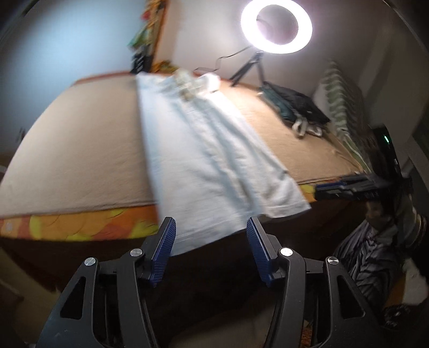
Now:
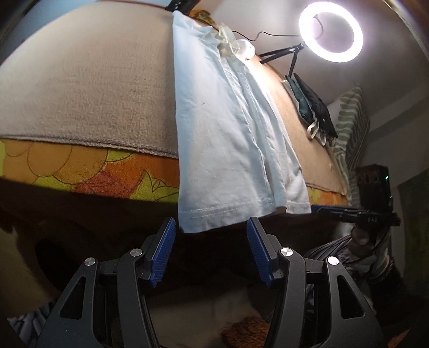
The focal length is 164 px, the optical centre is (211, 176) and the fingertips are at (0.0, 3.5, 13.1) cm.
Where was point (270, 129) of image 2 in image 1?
[241, 150]
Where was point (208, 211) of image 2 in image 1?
[187, 236]
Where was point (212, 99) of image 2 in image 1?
[177, 147]
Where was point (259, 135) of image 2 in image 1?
[231, 159]
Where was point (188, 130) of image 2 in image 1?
[160, 180]
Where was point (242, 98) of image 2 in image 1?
[209, 133]
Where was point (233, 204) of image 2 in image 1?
[210, 226]
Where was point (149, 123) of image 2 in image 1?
[134, 183]
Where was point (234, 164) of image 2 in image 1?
[205, 194]
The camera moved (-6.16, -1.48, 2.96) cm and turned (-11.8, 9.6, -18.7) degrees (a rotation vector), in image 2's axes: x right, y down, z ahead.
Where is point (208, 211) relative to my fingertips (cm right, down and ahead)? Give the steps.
Match in image 1: (187, 236)
Lens distortion: small
Corrected for the turn = (187, 236) rotated by (11.8, -9.6, 18.7) degrees = (147, 187)
Shift in x = 147 − 208 = -61 px
Pixels from centre = 147 − 211 = -64 px
Depth = (focal length × move right − pixels from centre × move ahead) / shift = (164 × (-6.16) − (-64) × 2.96) / (-61) = (-1010.24 − (-189.44)) / (-61) = -820.8 / (-61) = 13.5 cm
Right of the camera = (x − centre x) × depth / focal length = (208 − 211) × 13.5 / 164 = -0.2 cm
Down from the camera = (y − centre y) × depth / focal length = (211 − 176) × 13.5 / 164 = 2.9 cm
From the fingertips = (right, down, depth) − fingertips = (-0.2, 2.9, 13.5) − (0.0, 3.5, 13.1) = (-0.2, -0.6, 0.4) cm
If I closed now, would that point be between the fingertips? maybe
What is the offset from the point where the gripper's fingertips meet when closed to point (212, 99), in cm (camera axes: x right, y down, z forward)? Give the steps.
Match in image 1: (177, 147)
Lens distortion: small
Corrected for the turn = (177, 147) rotated by (11.8, -9.6, 18.7) degrees = (163, 93)
Shift in x = 163 − 212 = -49 px
Pixels from centre = 163 − 211 = -48 px
Depth = (focal length × move right − pixels from centre × move ahead) / shift = (164 × (-6.16) − (-48) × 2.96) / (-49) = (-1010.24 − (-142.08)) / (-49) = -868.16 / (-49) = 17.7 cm
Right of the camera ≈ 0.1 cm
Down from the camera ≈ -9.1 cm
From the fingertips = (right, down, depth) − fingertips = (0.1, -9.1, 17.7) − (0.0, 3.5, 13.1) = (0.1, -12.6, 4.6) cm
If I closed now, would that point be between the fingertips? no
